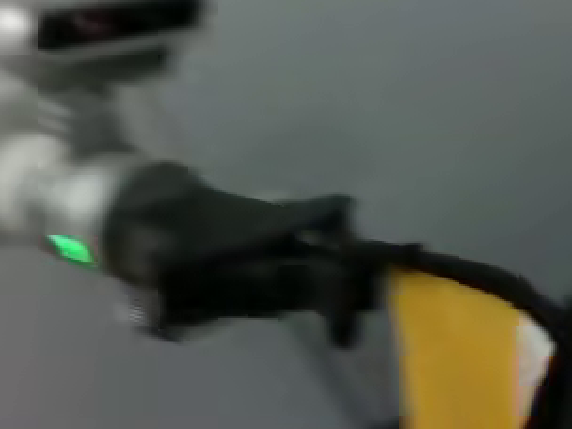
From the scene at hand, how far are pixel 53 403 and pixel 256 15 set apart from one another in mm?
278

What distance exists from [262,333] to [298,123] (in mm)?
140

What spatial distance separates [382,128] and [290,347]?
0.515ft

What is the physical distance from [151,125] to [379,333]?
0.20 meters

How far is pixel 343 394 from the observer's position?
0.77m

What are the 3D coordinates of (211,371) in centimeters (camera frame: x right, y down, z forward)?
(-4.7, 10.2, 76.0)

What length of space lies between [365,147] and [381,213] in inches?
1.74

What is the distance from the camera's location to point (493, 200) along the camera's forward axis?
0.73 m

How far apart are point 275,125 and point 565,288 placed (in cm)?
21.9

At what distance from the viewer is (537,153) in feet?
2.40

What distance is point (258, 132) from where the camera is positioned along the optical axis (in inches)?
29.39

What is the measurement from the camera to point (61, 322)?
2.453 ft

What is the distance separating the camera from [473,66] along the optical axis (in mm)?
729

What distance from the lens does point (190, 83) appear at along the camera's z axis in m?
0.75

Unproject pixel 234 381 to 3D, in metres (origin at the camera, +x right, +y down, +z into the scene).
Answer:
(-0.033, 0.109, 0.762)

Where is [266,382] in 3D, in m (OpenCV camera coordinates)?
(-0.012, 0.111, 0.764)

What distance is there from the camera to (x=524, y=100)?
0.73 meters

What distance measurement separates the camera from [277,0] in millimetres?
736
